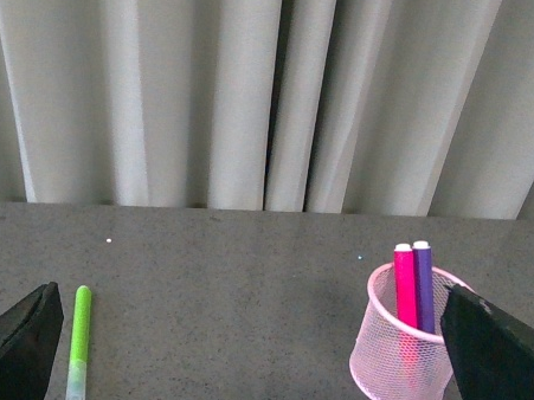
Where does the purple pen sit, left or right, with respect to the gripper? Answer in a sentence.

Pretty sure it's right.

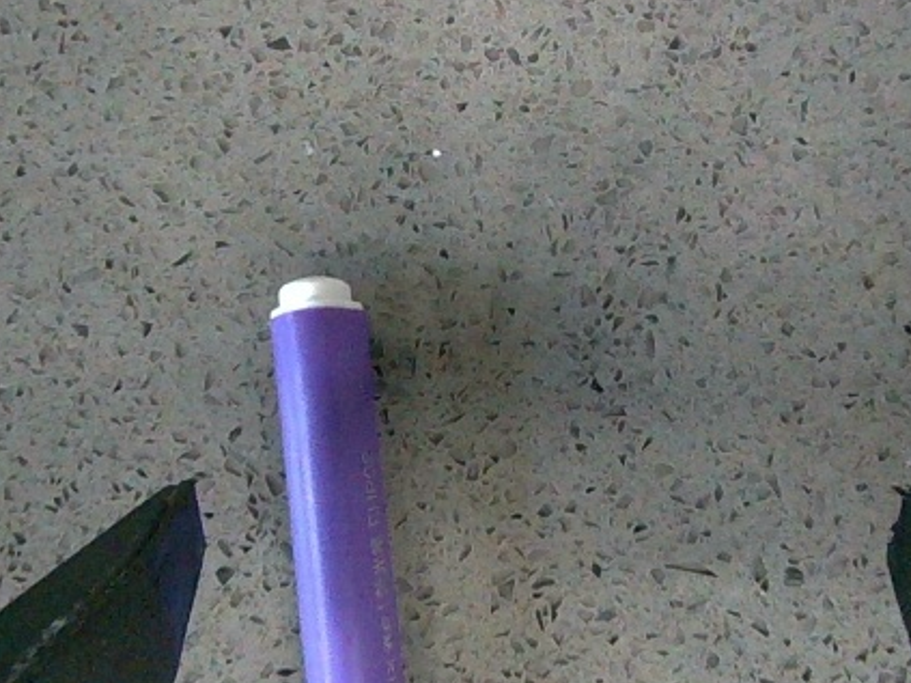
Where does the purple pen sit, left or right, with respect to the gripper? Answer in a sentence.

Pretty sure it's left.

